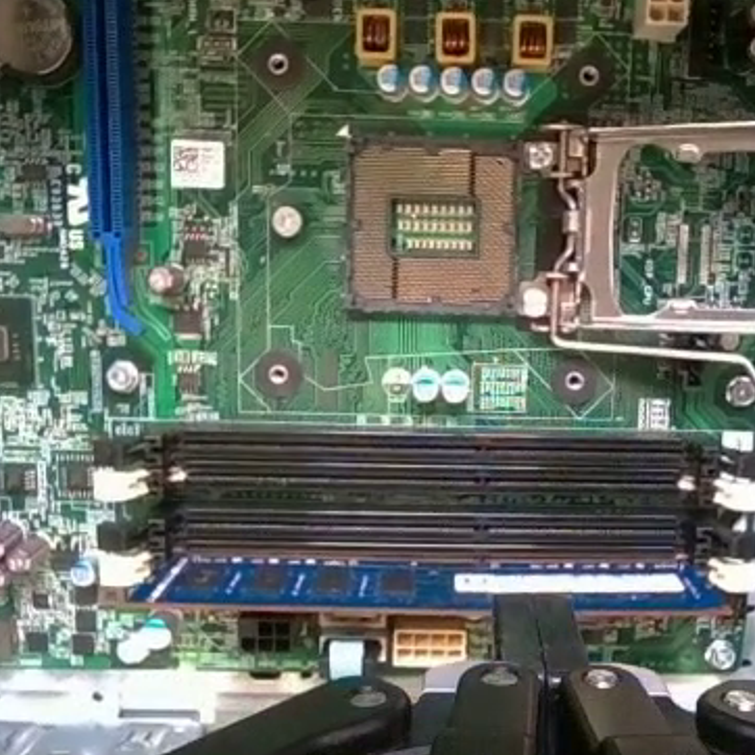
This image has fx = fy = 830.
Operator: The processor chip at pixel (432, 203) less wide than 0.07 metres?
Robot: Yes
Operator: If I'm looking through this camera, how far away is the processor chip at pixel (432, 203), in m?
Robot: 0.203 metres
